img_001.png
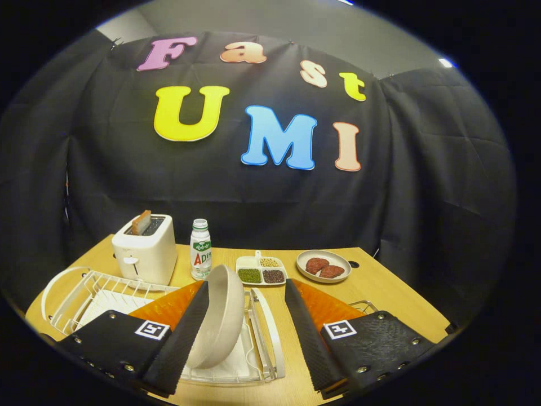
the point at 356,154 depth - 0.576 meters
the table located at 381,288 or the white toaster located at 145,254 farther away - the table
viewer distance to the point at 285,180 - 0.539 meters
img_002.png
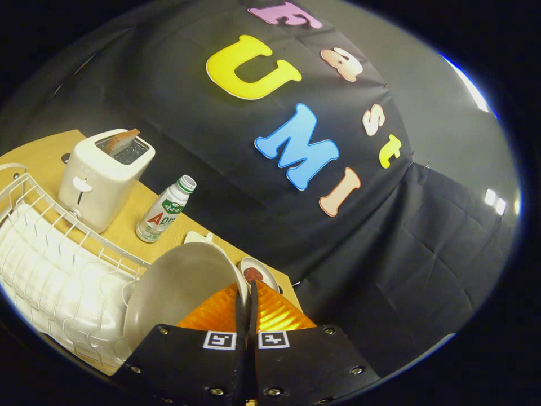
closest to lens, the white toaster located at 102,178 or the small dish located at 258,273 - the white toaster
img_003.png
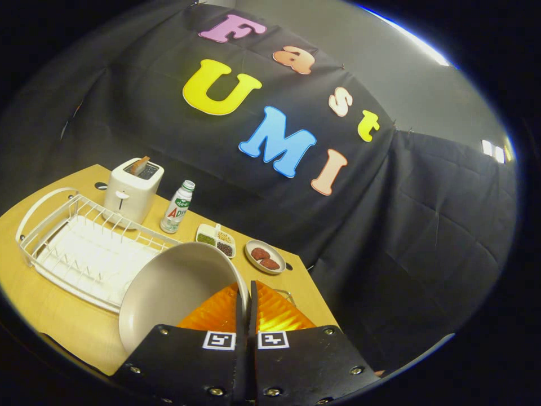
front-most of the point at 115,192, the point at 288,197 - the point at 115,192
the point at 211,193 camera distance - 0.467 meters
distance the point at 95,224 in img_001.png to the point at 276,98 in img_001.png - 0.742 meters
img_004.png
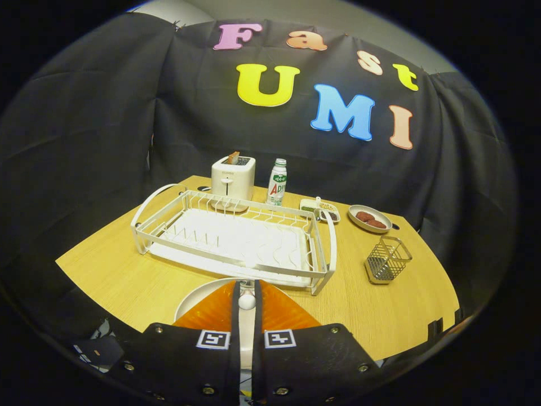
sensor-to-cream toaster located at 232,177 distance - 0.284 meters
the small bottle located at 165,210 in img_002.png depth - 0.175 meters
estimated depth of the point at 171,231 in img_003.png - 0.282 meters
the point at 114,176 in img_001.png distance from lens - 0.391 meters
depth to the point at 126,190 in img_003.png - 0.188 meters
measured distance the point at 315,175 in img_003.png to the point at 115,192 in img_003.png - 0.510 meters
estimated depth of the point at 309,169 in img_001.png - 0.546 meters
